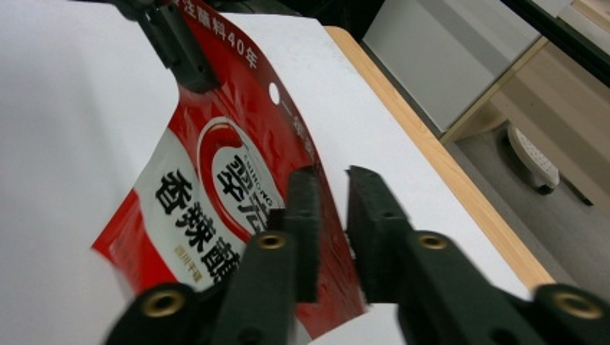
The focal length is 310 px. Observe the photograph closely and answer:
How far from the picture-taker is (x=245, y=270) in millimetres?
61

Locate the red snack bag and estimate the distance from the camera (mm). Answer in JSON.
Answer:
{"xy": [238, 200], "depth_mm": 165}

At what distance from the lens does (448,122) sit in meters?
1.50

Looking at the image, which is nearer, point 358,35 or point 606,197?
point 606,197

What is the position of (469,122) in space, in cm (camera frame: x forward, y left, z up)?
(150.2, -80.3, 24.4)

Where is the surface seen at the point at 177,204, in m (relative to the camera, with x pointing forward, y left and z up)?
(0.192, 0.078, -0.019)

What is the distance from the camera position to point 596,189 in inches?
43.67

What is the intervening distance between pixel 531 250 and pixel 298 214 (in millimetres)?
1646

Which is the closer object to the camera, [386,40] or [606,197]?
[606,197]

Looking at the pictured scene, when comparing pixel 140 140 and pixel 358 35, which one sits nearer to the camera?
pixel 140 140

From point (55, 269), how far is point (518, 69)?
1506 mm

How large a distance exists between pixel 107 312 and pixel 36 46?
1.002 ft

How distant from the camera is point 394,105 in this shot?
545mm

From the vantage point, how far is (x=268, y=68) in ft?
0.37

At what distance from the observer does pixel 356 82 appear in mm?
511

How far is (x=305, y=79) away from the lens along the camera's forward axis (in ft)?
1.54

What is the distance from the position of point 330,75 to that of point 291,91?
0.09 m

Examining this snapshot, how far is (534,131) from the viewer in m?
1.23
